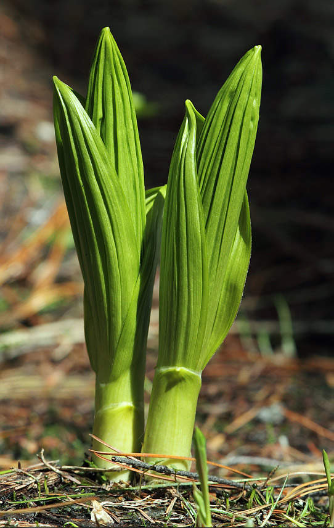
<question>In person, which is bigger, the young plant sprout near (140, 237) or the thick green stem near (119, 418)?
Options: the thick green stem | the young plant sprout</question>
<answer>the young plant sprout</answer>
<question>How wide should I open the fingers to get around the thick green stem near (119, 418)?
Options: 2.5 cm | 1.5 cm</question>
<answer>2.5 cm</answer>
